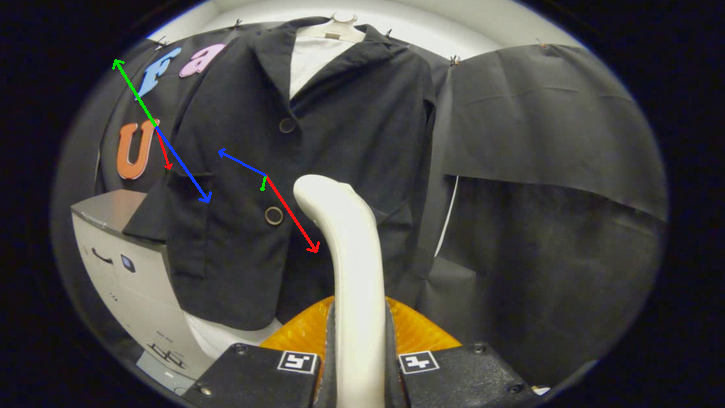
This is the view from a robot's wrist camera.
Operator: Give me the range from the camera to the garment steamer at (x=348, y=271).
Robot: 116 millimeters
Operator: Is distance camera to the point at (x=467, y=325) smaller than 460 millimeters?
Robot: no
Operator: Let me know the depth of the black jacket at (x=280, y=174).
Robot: 235 millimeters
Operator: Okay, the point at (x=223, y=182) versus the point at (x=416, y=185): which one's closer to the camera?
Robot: the point at (x=223, y=182)
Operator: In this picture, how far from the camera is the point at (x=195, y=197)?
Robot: 204 millimeters
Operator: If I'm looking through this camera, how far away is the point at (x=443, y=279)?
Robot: 776 millimeters
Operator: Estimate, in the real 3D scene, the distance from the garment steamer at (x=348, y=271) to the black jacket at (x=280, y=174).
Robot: 173 millimeters
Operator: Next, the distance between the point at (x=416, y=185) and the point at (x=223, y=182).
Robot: 294 millimeters
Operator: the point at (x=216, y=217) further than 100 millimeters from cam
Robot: yes
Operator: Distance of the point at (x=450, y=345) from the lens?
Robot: 69 millimeters
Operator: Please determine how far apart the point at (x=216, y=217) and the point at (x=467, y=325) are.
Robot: 919 millimeters
